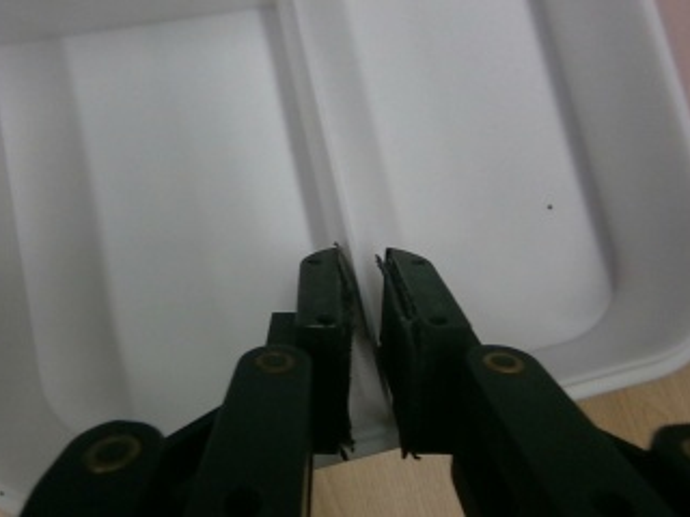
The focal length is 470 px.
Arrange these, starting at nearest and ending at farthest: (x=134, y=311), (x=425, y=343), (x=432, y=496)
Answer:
(x=425, y=343) < (x=134, y=311) < (x=432, y=496)

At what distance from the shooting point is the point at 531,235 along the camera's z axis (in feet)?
0.667

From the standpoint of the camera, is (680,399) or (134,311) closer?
(134,311)

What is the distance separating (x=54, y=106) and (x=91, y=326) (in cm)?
9.6

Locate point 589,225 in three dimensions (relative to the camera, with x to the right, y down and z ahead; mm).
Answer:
(105, -14, 205)

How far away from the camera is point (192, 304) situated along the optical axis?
0.184m

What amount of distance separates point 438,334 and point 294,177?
0.423 feet

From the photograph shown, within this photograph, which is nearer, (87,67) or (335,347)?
(335,347)

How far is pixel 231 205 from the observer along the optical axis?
0.629 ft

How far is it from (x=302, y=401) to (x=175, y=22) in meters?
0.192

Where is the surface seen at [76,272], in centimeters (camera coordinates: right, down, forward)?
(-10.8, 0.6, 18.3)

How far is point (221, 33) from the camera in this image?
0.653ft

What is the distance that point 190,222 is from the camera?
19.0 centimetres

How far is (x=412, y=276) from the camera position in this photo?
0.335 feet

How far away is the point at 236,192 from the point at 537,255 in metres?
0.129

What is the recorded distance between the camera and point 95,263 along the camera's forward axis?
0.185 m

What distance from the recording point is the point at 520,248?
202 mm
